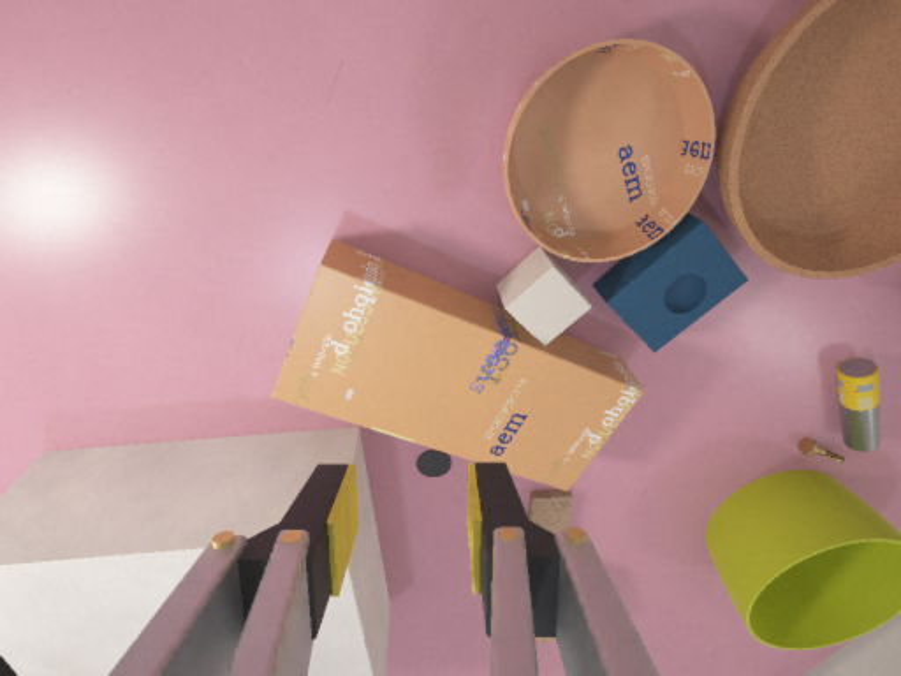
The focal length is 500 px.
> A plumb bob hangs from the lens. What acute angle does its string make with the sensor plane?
61°.
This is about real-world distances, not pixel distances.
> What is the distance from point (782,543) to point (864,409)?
10.5 centimeters.
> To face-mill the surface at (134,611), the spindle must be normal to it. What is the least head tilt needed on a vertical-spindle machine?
0°.
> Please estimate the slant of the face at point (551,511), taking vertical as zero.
90°.
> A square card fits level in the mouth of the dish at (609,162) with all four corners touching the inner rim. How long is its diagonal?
9.7 centimeters.
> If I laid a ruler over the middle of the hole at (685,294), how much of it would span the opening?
2.4 centimeters.
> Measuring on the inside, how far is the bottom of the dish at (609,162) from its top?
2.2 centimeters.
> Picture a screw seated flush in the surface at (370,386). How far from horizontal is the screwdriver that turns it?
90°.
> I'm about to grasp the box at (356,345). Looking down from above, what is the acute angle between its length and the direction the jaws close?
25°.
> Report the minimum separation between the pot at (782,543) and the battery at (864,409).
3.1 centimeters.
